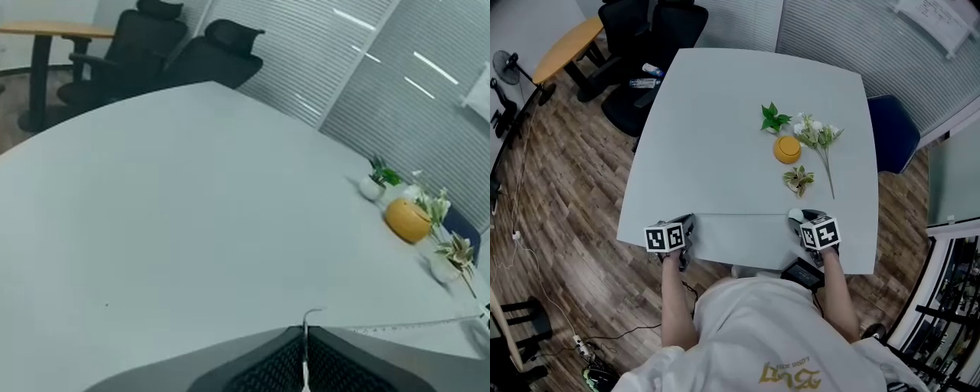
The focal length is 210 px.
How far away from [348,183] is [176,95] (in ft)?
1.516

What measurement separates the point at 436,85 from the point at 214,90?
3.258 ft

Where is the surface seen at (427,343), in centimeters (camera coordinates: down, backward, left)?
(16.8, -14.7, -19.9)

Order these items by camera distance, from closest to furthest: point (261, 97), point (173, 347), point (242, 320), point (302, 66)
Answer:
point (173, 347) < point (242, 320) < point (302, 66) < point (261, 97)

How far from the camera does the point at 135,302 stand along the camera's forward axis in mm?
126

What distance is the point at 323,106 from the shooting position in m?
1.054

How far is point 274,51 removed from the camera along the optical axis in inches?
44.58

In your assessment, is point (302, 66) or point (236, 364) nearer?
point (236, 364)

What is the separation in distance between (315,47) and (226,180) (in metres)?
1.126

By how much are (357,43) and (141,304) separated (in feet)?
4.180

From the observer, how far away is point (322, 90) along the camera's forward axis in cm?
103.7

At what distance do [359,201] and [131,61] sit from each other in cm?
151.3

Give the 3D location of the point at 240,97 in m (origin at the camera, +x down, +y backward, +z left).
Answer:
(-0.361, -0.771, 0.026)

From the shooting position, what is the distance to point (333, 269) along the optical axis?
0.687ft

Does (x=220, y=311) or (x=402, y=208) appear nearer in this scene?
(x=220, y=311)

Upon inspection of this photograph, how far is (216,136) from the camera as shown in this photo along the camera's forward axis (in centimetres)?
38.5

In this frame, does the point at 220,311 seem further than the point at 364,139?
No

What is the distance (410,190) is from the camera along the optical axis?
0.412m

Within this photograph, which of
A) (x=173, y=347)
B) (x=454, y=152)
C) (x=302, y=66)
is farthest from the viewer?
(x=302, y=66)

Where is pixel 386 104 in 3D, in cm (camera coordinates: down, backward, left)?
(-48.3, -87.1, -67.2)

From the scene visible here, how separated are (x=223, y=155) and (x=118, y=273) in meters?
0.235

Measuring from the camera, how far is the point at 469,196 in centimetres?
70.2

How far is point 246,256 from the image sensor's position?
188 millimetres
